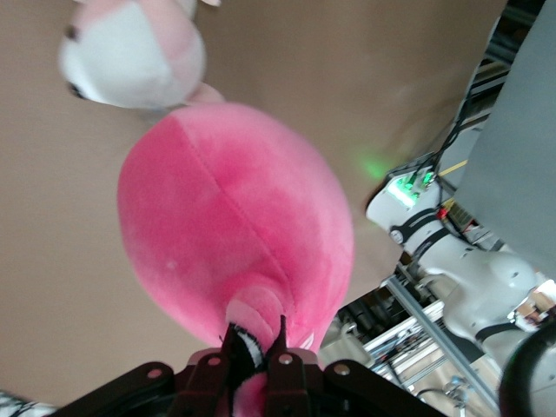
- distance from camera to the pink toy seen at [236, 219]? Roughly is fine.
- It's roughly 16 centimetres from the lens.
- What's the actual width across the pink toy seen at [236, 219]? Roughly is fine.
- I'd say 13 centimetres.
